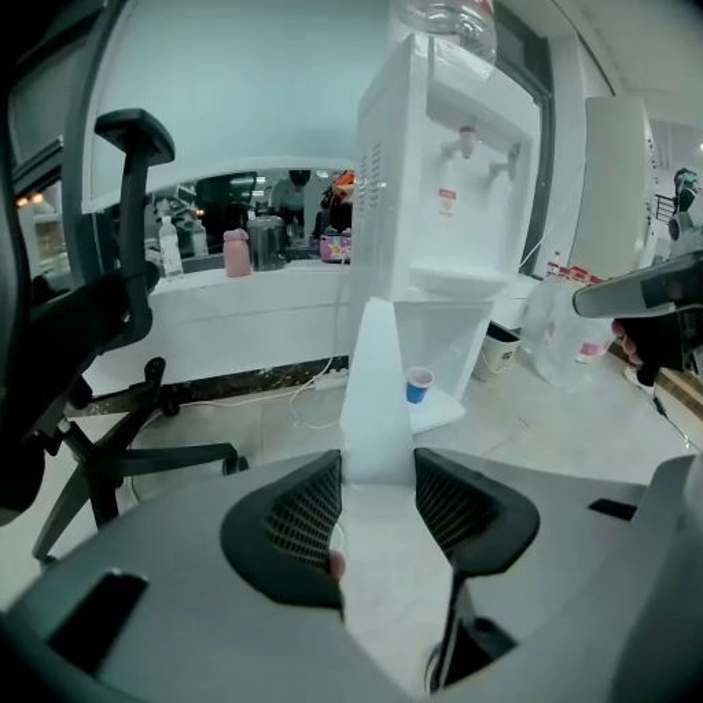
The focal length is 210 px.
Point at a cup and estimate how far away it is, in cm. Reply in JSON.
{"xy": [419, 379], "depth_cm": 54.6}
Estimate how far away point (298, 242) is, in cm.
85.4
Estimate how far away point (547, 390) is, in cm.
73.5
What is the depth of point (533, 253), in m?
1.23
